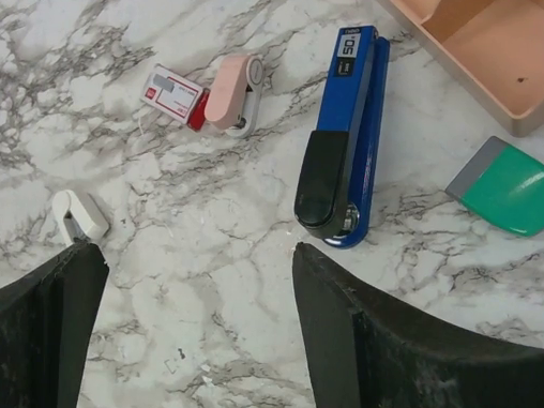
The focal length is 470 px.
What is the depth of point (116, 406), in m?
0.425
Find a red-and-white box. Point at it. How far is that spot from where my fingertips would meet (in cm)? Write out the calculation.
Where the fingertips would meet: pixel (194, 252), depth ≈ 14.9 cm
Red-and-white box: pixel (175, 94), depth ≈ 41.7 cm
Forward = object depth - fingertip depth = 41.7 - 14.9 = 26.8 cm
Right of the fingertips ≈ -2.7 cm
Down from the fingertips ≈ -10.7 cm
Distance = √(forward² + right² + down²) = √(26.8² + (-2.7)² + (-10.7)²) = 29.0 cm
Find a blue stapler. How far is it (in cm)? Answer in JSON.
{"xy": [332, 207], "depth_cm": 27.9}
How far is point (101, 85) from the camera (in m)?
0.500
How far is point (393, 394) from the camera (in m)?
0.066
